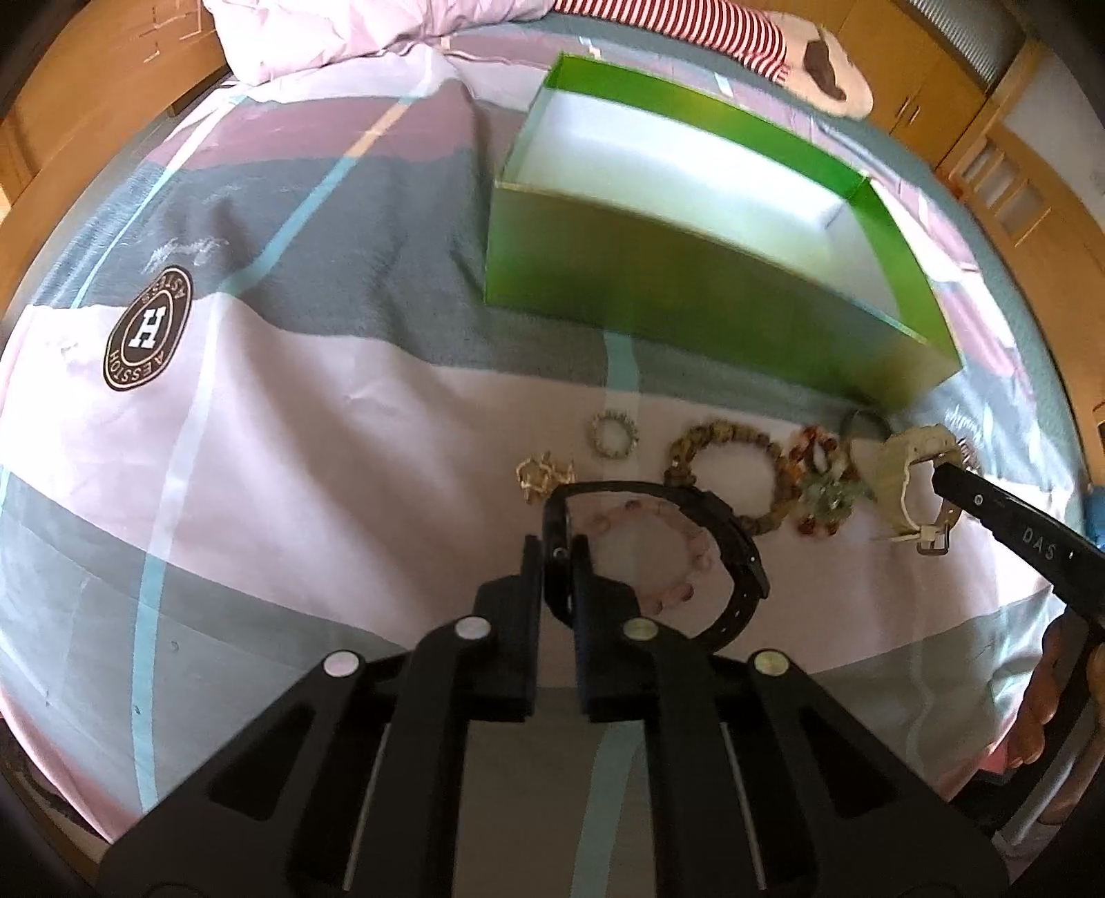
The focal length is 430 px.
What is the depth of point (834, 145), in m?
0.42
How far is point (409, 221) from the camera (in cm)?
20.9
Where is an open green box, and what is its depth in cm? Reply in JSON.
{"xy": [691, 291], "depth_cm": 16.8}
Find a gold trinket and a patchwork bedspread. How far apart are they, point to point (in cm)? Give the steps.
Gold trinket: pixel (546, 477), depth ~ 15.8 cm
Patchwork bedspread: pixel (311, 429), depth ~ 15.6 cm
Gap across the image ~ 9.9 cm
Depth gap = 15.8 - 15.6 = 0.2 cm
Straight-line distance = sqrt(gap across the image**2 + depth gap**2) = sqrt(9.9**2 + 0.2**2) = 9.9 cm
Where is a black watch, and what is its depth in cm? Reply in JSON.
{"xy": [726, 546], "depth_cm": 14.0}
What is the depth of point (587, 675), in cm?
6.8
